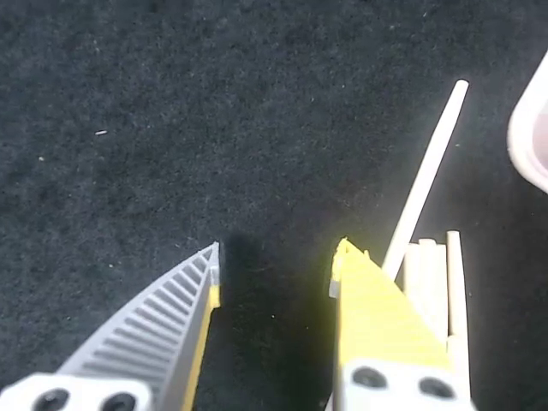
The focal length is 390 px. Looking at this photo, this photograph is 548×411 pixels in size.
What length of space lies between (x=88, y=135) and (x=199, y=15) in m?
0.053

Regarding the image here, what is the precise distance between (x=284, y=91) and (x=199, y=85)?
2.9cm

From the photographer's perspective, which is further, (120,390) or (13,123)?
(13,123)

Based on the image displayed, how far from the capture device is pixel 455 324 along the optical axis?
0.452 feet

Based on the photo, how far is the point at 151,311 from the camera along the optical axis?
9.4 centimetres

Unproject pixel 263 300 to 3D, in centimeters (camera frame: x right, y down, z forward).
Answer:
(-0.1, 3.5, 13.5)

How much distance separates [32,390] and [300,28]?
0.123 metres

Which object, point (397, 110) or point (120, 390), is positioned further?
point (397, 110)

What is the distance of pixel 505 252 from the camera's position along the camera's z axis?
14.3 cm

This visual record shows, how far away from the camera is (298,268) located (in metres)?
0.136

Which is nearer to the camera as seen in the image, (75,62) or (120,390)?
(120,390)

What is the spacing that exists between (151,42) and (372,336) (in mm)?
109

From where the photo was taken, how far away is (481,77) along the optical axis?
0.139 m

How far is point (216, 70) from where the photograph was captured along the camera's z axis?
130 millimetres

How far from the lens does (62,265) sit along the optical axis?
0.420ft

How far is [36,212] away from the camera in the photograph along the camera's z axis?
127 millimetres

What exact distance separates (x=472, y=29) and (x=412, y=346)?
0.373 feet

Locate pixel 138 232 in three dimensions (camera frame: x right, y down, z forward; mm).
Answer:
(-42, 11, 130)

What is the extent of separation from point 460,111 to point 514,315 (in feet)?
0.256

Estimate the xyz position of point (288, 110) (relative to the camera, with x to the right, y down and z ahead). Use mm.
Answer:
(8, -31, 133)

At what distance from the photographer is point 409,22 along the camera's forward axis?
13.5 centimetres
